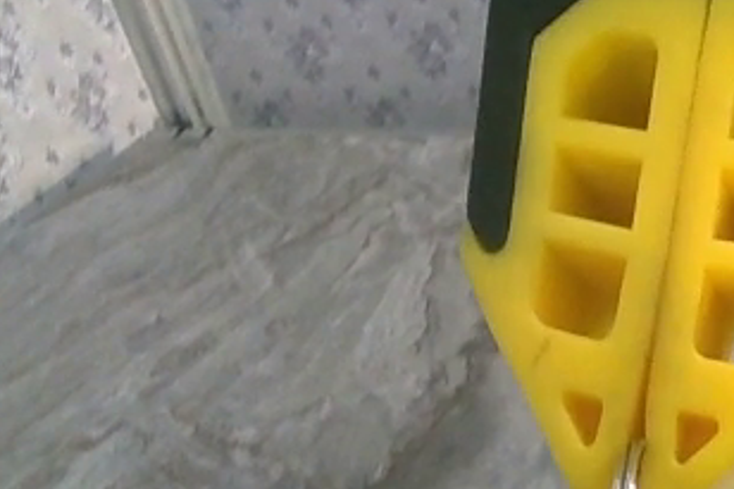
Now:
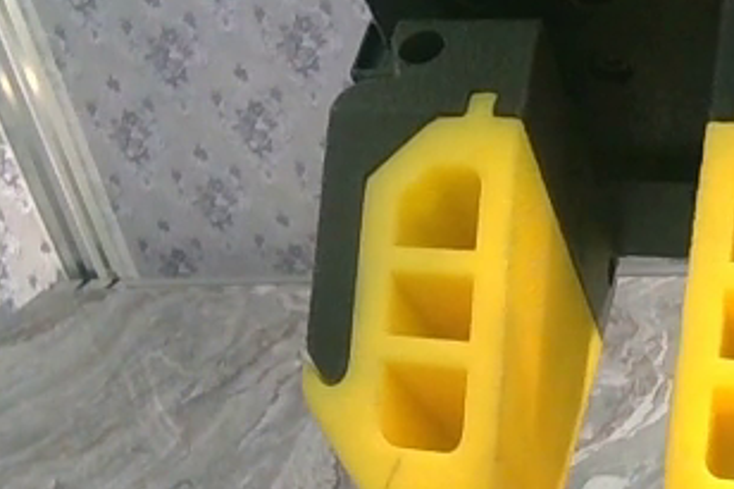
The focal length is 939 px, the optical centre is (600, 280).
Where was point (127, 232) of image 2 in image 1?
[220, 82]
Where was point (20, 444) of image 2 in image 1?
[122, 280]
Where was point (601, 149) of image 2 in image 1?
moved
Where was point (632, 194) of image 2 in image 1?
moved
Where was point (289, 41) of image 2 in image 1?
out of view
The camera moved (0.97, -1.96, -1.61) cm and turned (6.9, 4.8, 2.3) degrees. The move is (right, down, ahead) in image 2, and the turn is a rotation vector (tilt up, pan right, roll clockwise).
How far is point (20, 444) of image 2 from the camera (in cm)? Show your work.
Same point in image 1: (122, 280)
Lens distortion: too large to triangulate
Depth by eye ≈ 56.8 cm
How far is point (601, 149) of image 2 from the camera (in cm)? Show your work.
Same point in image 1: it moved, so can't triangulate
Depth by eye ≈ 14.9 cm
